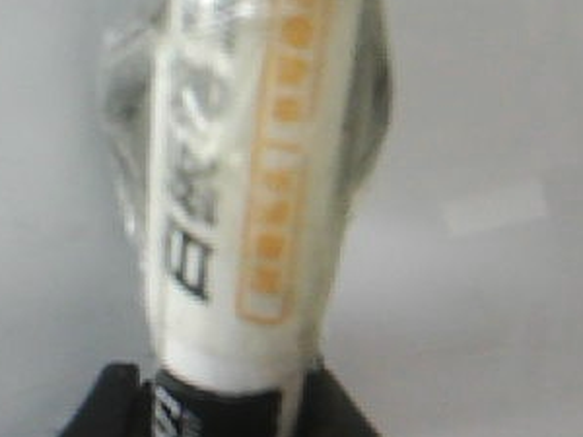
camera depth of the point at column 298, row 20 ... 0.076 meters
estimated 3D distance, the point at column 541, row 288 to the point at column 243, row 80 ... 0.083 meters
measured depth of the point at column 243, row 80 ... 0.079 meters
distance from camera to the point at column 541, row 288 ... 0.147 meters
